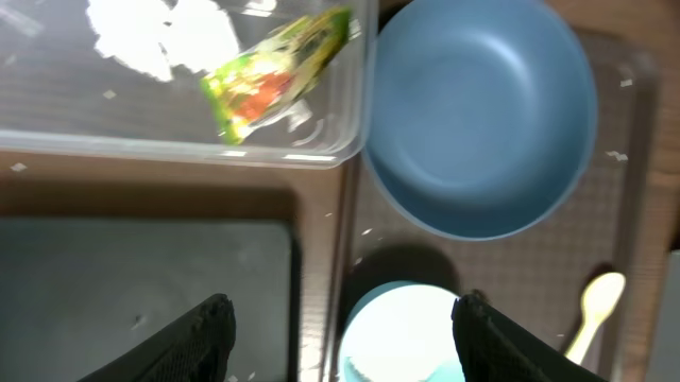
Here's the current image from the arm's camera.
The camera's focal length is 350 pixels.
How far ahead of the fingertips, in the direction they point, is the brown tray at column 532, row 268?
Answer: About 0.203 meters.
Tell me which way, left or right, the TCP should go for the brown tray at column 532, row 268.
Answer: Right.
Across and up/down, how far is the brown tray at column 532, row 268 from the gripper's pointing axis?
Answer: Right 0.190 meters / down 0.148 meters.
